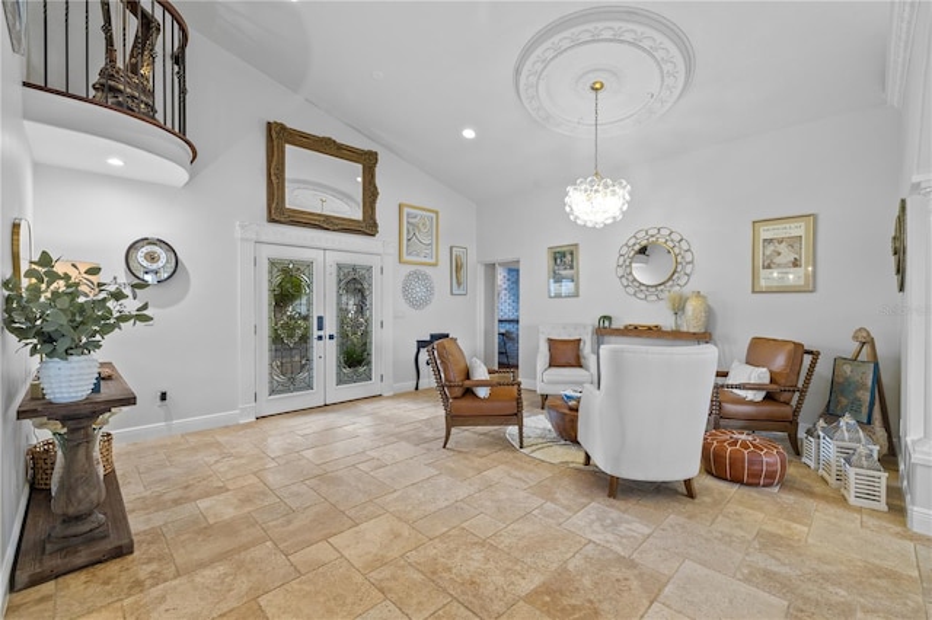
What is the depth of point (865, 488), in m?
2.79
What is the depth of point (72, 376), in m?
2.12
